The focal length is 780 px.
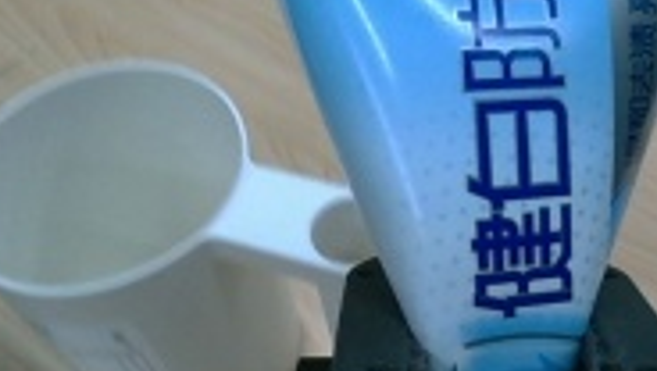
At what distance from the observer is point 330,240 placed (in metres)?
0.18

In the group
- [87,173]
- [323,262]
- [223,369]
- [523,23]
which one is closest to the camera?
[523,23]

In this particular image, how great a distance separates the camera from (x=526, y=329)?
7.8cm

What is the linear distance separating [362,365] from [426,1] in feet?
0.12

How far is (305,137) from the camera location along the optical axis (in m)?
0.33

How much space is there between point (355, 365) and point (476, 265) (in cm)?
1.6

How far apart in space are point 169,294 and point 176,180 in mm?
67

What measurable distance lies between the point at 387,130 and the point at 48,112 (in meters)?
0.17

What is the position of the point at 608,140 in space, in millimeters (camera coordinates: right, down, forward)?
(28, -4, 75)

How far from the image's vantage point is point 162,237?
0.840 feet

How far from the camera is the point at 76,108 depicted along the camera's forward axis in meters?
0.22

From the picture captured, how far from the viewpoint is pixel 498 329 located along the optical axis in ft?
0.26

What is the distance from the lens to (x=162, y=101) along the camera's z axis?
22.2 cm

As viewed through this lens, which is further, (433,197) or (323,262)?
(323,262)

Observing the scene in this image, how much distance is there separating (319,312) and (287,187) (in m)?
0.10

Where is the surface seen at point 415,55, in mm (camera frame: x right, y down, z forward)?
(8, -12, 73)

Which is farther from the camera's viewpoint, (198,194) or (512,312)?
(198,194)

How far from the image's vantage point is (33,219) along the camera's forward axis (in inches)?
8.97

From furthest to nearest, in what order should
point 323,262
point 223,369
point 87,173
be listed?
point 87,173 → point 223,369 → point 323,262

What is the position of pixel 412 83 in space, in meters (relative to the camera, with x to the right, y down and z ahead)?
(0.008, -0.009, 0.074)

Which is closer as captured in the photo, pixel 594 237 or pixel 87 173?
pixel 594 237

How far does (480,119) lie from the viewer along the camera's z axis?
73 mm
